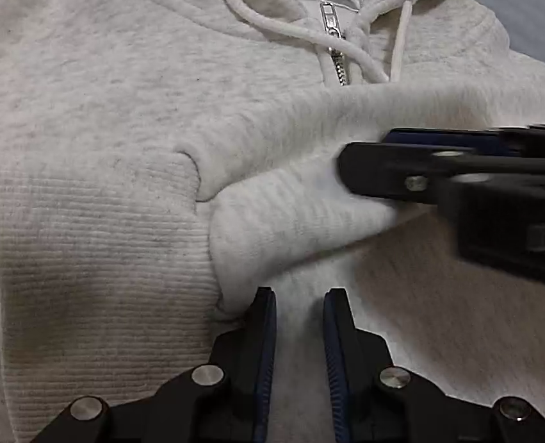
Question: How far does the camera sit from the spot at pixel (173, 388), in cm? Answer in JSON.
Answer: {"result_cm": 7.2}

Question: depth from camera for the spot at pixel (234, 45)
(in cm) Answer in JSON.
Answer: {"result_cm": 16.0}

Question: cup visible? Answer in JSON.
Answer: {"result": false}

